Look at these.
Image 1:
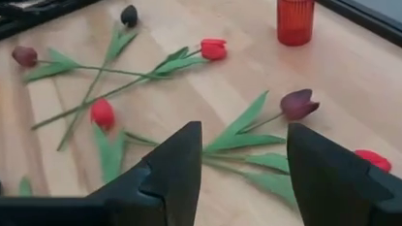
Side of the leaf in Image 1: right.
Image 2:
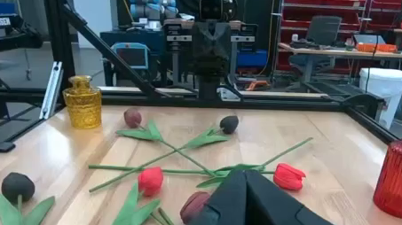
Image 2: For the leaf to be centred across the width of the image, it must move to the right.
